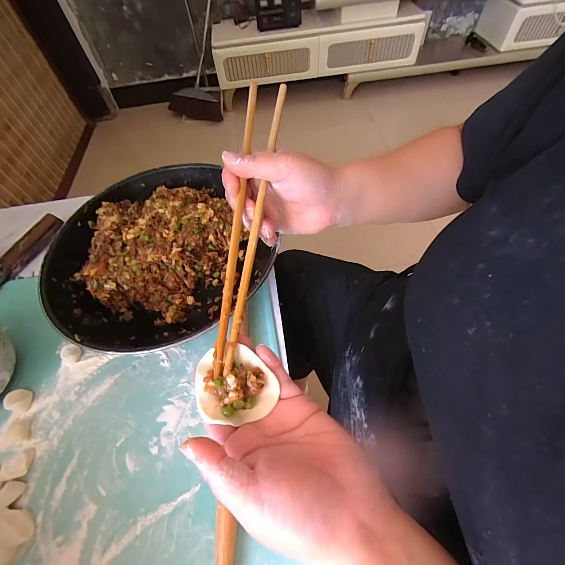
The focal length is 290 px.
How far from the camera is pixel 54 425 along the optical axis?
1.161ft

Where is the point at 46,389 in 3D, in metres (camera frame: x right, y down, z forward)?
(-0.312, 0.141, 0.382)

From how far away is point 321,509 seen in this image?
0.15 meters

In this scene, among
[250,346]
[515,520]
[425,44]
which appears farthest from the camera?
[425,44]

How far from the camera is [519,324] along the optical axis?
15.0 cm

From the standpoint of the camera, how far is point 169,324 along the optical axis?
408mm

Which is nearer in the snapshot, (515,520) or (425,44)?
(515,520)

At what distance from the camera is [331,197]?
256mm

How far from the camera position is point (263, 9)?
1480mm

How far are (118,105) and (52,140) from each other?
27.36 inches

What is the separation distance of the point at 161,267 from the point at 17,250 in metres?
0.30

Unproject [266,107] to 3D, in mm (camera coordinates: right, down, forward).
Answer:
(-105, -1155, 1898)

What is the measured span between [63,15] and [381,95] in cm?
190.8

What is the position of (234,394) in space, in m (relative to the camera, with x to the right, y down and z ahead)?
(-0.032, 0.076, 0.195)

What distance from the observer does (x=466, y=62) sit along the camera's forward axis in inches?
68.68

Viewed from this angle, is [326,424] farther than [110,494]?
No

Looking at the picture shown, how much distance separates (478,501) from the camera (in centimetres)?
14.5

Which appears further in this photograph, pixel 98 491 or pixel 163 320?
pixel 163 320

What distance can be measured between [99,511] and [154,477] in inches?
2.43

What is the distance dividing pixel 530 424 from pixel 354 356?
0.670 ft

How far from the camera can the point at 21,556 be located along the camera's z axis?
11.28 inches

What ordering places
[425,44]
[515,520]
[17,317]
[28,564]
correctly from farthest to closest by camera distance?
[425,44]
[17,317]
[28,564]
[515,520]

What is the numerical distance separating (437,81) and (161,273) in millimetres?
2274
